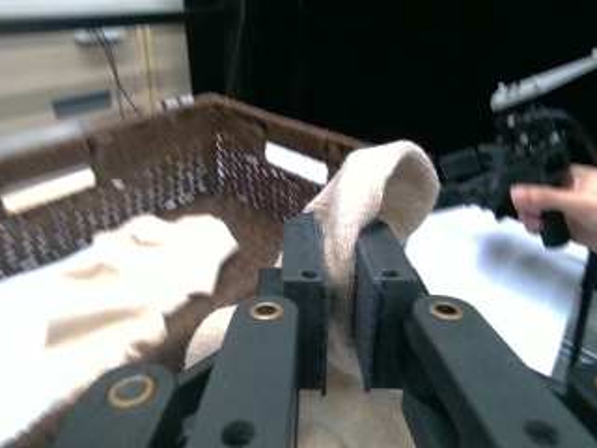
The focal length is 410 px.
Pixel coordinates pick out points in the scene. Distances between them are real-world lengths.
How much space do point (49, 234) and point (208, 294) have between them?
158mm

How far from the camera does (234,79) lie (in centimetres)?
154.4

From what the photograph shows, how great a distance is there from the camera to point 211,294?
0.350m

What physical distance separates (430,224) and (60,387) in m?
0.395

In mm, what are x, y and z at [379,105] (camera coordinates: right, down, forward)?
(291, -426, 1459)

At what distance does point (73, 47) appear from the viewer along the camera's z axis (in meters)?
1.395

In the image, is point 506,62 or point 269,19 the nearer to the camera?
point 506,62

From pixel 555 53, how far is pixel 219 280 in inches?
44.90

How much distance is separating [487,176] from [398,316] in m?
0.338

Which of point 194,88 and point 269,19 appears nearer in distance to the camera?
point 269,19

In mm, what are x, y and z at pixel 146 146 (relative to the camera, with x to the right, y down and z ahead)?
(-156, -79, 411)

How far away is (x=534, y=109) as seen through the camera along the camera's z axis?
357 mm

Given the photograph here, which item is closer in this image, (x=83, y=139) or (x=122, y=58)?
(x=83, y=139)

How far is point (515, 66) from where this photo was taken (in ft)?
3.732

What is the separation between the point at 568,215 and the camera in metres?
0.371

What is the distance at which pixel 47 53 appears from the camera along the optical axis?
1341 mm

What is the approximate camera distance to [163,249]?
1.221ft
